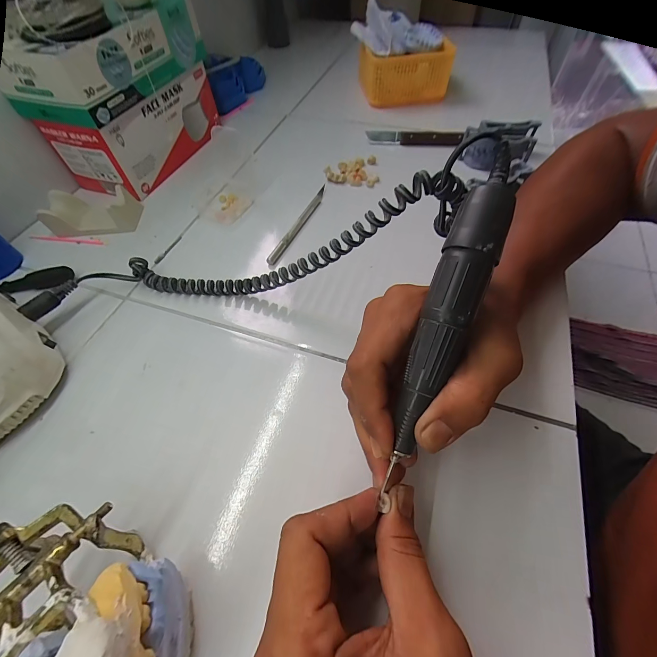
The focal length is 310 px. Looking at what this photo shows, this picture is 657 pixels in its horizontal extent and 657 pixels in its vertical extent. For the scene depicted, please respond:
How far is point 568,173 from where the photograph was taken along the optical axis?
27.1cm

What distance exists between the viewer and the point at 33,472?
0.722 ft

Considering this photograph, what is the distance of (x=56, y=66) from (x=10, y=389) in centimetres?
27.6

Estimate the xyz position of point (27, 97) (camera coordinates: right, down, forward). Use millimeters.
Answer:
(-296, -227, 307)

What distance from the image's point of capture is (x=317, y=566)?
5.24 inches

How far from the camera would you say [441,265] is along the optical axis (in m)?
0.166

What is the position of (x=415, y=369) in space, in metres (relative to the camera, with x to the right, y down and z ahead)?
(0.045, 0.021, 0.162)

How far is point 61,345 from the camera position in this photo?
0.279 metres

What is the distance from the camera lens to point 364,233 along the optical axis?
0.707 feet

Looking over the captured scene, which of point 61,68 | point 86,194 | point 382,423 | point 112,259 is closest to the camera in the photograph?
point 382,423

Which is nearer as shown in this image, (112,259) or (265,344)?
(265,344)

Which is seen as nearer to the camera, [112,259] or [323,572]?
[323,572]

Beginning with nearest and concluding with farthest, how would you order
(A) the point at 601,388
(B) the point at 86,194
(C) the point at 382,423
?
(C) the point at 382,423 → (B) the point at 86,194 → (A) the point at 601,388

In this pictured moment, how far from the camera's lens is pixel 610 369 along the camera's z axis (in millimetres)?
1020

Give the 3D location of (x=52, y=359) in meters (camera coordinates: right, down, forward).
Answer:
(-0.222, 0.025, 0.251)

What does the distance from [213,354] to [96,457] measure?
11.0 cm

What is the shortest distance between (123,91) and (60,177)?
0.537 feet

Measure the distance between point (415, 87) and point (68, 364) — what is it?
2.178ft

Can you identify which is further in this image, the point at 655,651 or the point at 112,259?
the point at 112,259

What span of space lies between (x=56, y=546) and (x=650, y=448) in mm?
1327

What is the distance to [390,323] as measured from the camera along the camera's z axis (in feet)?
0.558

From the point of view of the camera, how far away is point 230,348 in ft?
0.907

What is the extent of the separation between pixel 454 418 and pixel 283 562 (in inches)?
3.98
